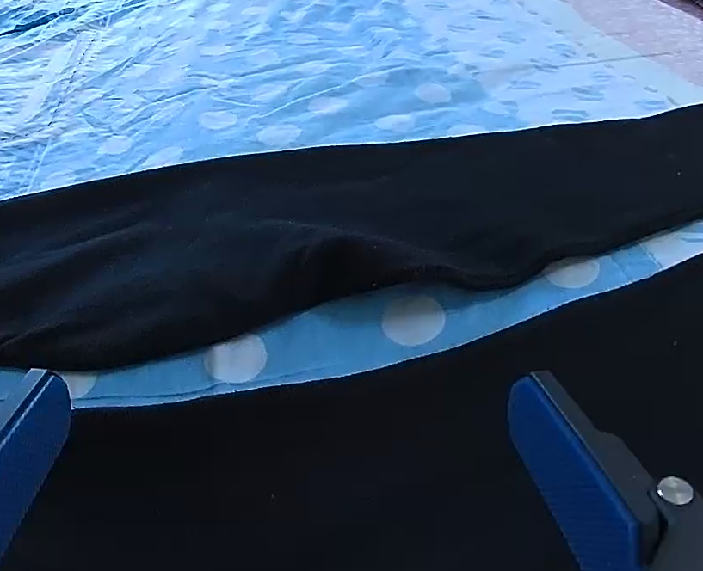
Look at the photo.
I need to know: is the spot at pixel [606, 176] nearer the camera than the spot at pixel [397, 144] is? Return a boolean.
Answer: True
From the camera's viewpoint, is the spot at pixel [347, 168] closer in than the spot at pixel [5, 145]? Return a boolean.
Answer: True
How far is the spot at pixel [15, 504] from me, looking through this camera? A rough figure will do.
Answer: 0.08 metres.
What's the camera depth reading for the spot at pixel [619, 566]? A rough figure will do.
Answer: 0.07 metres.
